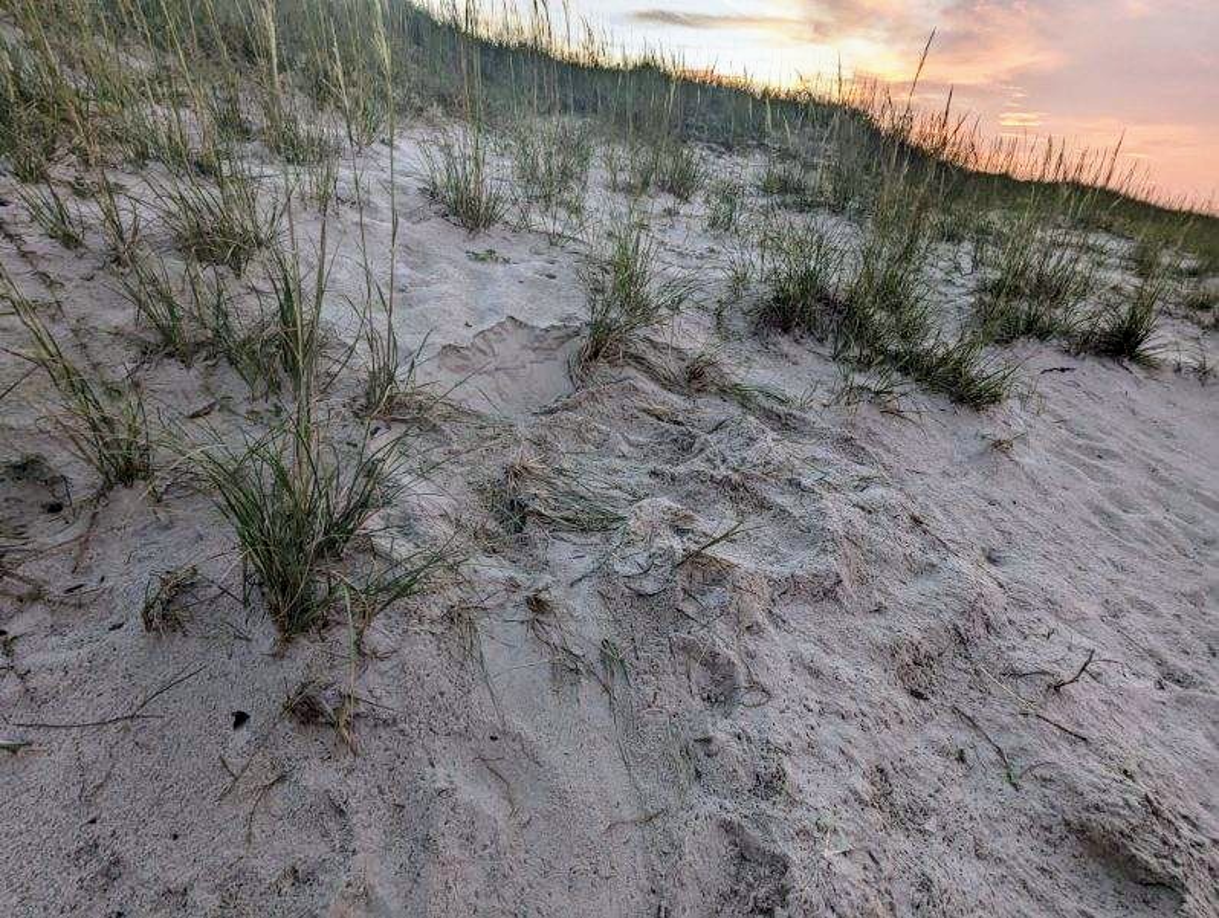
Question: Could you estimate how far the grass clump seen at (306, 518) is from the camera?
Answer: 1.54 m.

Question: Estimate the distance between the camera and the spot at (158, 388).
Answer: 2.09 m.

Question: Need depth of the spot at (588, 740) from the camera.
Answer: 1.58 m.

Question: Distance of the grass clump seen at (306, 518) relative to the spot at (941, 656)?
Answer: 1.50 m.

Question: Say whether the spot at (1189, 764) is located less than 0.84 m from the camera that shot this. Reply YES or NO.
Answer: NO.

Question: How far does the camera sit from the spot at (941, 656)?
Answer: 1.92 m.

